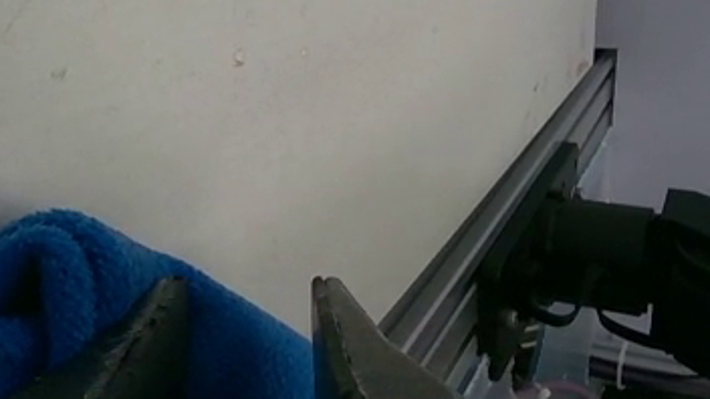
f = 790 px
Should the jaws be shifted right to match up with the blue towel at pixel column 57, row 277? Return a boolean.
False
